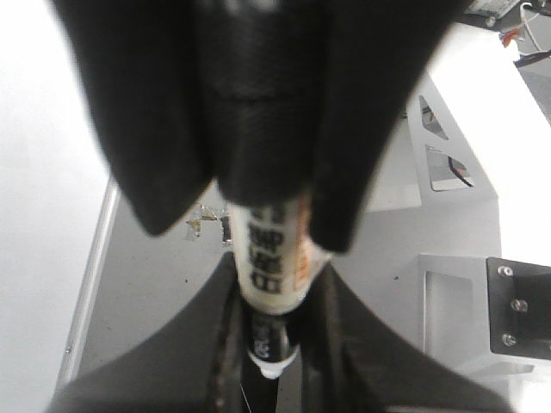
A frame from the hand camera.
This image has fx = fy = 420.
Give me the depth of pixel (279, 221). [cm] Pixel (279, 221) sits 6.6 cm from the camera.
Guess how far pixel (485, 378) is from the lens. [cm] Seen from the camera, pixel (485, 378) lies at a depth of 39.8 cm.
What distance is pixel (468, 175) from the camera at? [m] Pixel (468, 175) lies at roughly 0.490 m from the camera.
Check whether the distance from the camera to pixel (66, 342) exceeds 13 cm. Yes.
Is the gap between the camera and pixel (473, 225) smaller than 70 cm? Yes.
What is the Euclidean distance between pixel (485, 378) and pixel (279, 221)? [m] The straight-line distance between pixel (485, 378) and pixel (279, 221) is 0.422 m.
